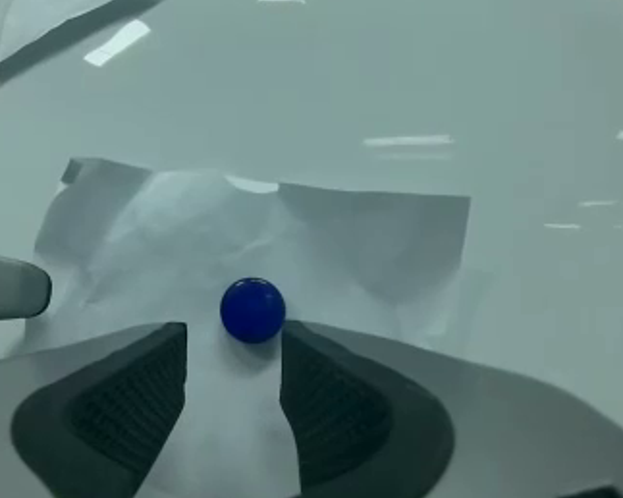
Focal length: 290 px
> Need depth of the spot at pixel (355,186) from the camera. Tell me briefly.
13.9 cm or so.
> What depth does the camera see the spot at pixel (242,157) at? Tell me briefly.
Estimated at 13.8 cm.
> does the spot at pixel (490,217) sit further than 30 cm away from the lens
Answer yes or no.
no
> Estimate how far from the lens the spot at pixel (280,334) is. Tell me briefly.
Looks like 13.5 cm.
